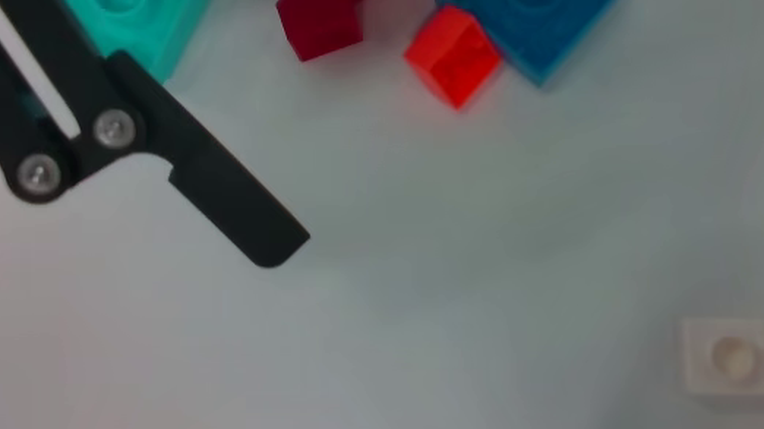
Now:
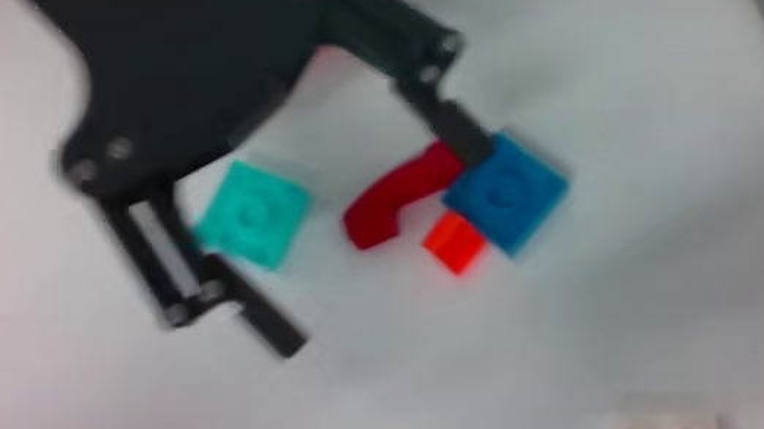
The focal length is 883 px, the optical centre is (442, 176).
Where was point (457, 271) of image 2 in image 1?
[458, 101]
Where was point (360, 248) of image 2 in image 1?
[305, 56]
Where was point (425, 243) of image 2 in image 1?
[408, 54]
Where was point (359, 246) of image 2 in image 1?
[303, 53]
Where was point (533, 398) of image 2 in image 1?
[570, 292]
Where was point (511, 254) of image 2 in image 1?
[542, 76]
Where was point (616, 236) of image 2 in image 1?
[700, 55]
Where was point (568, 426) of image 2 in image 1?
[622, 333]
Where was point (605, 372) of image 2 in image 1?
[677, 256]
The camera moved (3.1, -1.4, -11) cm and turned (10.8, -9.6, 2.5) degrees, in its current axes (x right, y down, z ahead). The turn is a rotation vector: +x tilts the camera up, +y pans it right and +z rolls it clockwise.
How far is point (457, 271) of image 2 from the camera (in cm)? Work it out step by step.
Same point in image 1: (458, 101)
Lens distortion: small
Corrected for the turn = (458, 101) rotated by (-10.8, 9.6, -2.5) degrees = (609, 265)
Shift in x = 609 - 457 = 152 px
Pixels from centre = 609 - 442 = 167 px
Depth = (focal length * move right - pixels from centre * move ahead) / shift = (883 * 3.1 - 167 * (-11)) / 152 = (2737.3 - (-1837)) / 152 = 4574.3 / 152 = 30.1 cm
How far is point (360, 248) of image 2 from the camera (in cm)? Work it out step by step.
Same point in image 1: (305, 56)
Lens distortion: small
Corrected for the turn = (305, 56) rotated by (-10.8, 9.6, -2.5) degrees = (453, 227)
Shift in x = 453 - 360 = 93 px
Pixels from centre = 453 - 442 = 11 px
Depth = (focal length * move right - pixels from centre * move ahead) / shift = (883 * 3.1 - 11 * (-11)) / 93 = (2737.3 - (-121)) / 93 = 2858.3 / 93 = 30.7 cm
